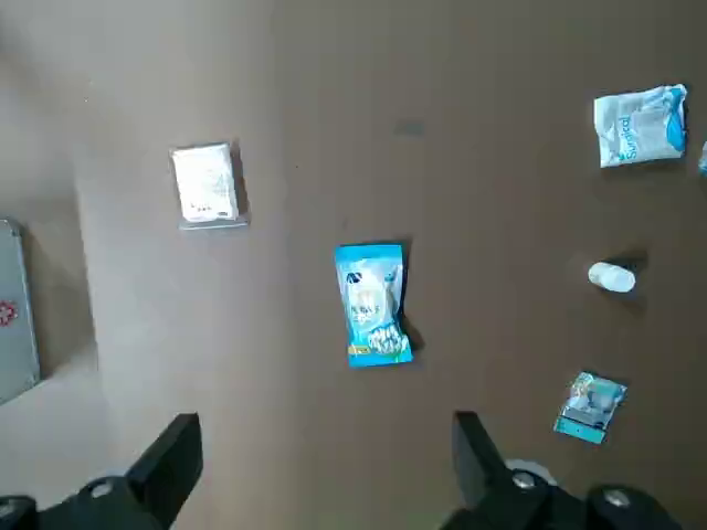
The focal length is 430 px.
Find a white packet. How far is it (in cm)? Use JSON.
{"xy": [639, 126], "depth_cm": 55.3}
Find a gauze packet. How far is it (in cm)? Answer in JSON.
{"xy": [369, 269], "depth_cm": 59.5}
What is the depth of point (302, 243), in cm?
60.0
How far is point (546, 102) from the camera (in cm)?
56.0
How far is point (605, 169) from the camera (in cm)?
57.2
